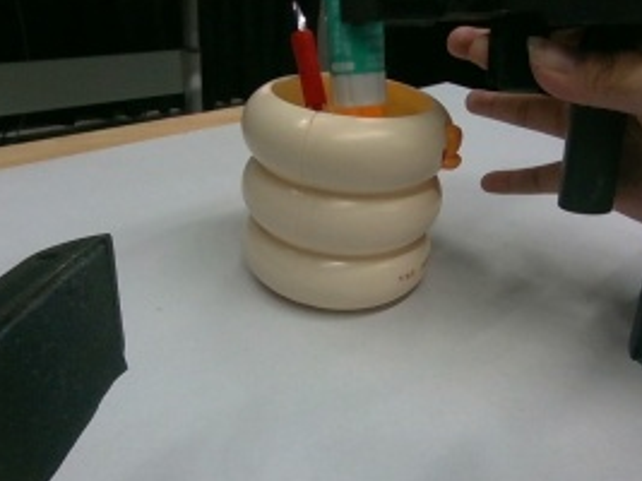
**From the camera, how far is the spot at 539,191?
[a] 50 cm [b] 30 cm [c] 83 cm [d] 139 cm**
b

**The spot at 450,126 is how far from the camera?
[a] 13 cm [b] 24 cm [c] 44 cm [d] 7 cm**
b

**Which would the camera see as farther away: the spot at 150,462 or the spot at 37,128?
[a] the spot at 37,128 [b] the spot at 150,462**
a

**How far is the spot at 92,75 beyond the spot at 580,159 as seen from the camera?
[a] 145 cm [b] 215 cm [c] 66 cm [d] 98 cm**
a

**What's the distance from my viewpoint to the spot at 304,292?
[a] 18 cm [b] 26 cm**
b

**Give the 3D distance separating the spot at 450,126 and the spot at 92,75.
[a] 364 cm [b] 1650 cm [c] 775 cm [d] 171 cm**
d

